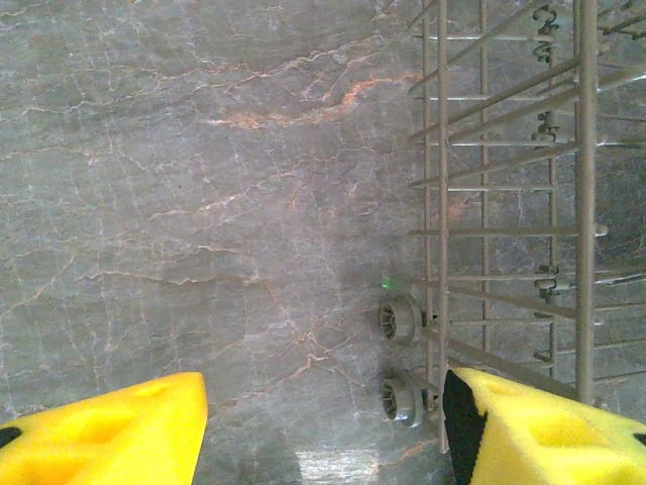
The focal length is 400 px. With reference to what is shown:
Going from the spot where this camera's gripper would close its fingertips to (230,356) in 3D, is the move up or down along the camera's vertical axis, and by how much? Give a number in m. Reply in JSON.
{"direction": "down", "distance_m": 0.037}

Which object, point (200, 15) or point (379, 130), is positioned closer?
point (200, 15)

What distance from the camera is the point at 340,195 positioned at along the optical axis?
0.274 meters

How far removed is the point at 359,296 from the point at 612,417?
211 millimetres

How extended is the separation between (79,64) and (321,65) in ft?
0.486

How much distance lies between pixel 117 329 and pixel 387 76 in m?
0.245

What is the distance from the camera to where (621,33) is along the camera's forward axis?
347mm

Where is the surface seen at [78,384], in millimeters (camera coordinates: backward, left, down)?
(-228, 139, 82)

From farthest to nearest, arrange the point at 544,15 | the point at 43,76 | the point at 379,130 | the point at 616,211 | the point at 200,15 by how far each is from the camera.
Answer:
1. the point at 616,211
2. the point at 544,15
3. the point at 379,130
4. the point at 200,15
5. the point at 43,76

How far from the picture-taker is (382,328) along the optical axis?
0.278m

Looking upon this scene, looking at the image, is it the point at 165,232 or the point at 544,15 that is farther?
the point at 544,15

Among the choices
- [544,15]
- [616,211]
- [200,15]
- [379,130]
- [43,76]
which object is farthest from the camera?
[616,211]

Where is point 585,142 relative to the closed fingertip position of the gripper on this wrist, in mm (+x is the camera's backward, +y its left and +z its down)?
(-34, -86, -67)

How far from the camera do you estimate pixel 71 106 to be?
227 mm

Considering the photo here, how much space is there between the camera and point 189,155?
24.6 centimetres

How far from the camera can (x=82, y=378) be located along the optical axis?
0.229m

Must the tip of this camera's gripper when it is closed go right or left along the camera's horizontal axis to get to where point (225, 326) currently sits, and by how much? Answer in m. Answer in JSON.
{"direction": "left", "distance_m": 0.060}

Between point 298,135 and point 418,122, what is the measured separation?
0.302 ft

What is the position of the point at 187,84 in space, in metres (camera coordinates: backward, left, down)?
(-0.245, 0.081, -0.099)

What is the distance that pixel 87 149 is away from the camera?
0.754 ft

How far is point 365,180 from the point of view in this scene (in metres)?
0.279

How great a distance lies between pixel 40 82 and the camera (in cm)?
22.3

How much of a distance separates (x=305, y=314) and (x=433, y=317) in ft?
0.294

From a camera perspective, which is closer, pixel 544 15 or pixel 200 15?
pixel 200 15

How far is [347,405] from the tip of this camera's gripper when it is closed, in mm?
198

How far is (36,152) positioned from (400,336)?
242mm

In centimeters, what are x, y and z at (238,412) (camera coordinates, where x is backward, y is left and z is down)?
(-25.4, 5.1, 10.9)
